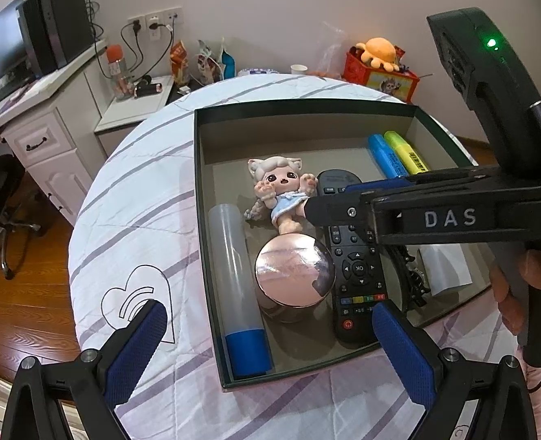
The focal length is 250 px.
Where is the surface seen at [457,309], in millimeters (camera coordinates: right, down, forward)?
(125, 58, 125)

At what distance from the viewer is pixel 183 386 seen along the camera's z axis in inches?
5.34

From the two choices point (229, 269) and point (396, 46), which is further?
point (396, 46)

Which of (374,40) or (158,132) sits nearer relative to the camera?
(158,132)

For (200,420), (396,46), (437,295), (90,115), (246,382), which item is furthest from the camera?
(396,46)

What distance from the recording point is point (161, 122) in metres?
0.30

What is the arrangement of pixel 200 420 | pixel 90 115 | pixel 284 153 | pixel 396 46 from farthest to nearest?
pixel 396 46 > pixel 90 115 > pixel 284 153 > pixel 200 420

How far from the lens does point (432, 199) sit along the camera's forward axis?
0.252ft

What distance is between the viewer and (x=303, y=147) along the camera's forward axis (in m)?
0.27

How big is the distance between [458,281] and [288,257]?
15.2 cm

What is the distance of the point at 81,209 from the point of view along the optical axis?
8.66 inches

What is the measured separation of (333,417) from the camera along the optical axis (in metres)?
0.13

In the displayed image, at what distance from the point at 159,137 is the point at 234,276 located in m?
0.22

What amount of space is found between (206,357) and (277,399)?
0.185ft

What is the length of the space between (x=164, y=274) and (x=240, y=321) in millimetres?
78

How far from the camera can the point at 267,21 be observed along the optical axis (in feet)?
2.80

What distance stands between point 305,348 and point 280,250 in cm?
7.6

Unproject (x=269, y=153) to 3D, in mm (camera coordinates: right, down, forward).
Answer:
(-1, -71, 264)

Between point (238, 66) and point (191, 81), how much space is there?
23.3 centimetres

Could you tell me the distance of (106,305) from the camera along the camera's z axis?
162mm

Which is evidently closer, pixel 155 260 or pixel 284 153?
pixel 155 260

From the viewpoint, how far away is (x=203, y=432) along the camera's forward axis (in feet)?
0.39

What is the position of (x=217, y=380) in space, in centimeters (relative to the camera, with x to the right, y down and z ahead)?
(-3.5, 10.7, 14.1)
